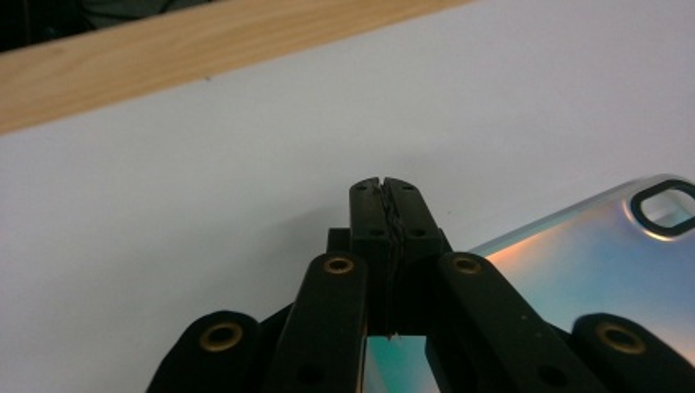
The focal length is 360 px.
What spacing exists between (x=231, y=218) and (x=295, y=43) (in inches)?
5.21

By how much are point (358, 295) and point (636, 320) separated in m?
0.118

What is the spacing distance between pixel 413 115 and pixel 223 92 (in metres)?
0.095

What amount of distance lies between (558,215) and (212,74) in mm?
176

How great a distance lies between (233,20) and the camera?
23.4cm

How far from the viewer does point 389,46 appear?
19.4 centimetres

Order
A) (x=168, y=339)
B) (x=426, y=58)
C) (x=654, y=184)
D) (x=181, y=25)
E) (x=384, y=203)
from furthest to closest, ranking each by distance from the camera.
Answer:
(x=181, y=25)
(x=426, y=58)
(x=654, y=184)
(x=168, y=339)
(x=384, y=203)

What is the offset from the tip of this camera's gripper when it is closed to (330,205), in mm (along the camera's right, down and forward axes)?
(-17, -4, 33)

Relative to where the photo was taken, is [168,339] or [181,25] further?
[181,25]

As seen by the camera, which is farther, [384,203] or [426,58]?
[426,58]

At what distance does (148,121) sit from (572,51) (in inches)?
8.72

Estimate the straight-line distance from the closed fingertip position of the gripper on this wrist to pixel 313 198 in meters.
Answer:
0.042

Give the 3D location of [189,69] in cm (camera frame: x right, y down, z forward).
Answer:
(-9.3, -7.5, 20.8)

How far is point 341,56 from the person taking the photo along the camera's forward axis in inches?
7.48

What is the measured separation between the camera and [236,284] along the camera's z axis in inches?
5.13

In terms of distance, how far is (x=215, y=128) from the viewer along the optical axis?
0.166 meters

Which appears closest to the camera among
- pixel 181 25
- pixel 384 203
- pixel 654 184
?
pixel 384 203

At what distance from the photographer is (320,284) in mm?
66

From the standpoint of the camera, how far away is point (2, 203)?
0.482 ft

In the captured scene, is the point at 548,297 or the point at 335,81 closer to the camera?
the point at 548,297

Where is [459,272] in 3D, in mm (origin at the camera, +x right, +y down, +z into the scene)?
(22, 15, 71)

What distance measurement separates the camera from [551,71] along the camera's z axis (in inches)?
7.21

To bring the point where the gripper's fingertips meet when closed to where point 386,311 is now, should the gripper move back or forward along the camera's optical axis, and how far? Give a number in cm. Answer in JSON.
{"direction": "back", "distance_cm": 3.1}

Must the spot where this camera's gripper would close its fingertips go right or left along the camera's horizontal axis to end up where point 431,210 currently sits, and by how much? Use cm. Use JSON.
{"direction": "right", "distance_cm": 2.5}

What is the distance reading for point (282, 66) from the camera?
18.7cm

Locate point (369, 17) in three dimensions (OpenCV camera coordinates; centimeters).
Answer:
(1.5, -12.0, 23.6)
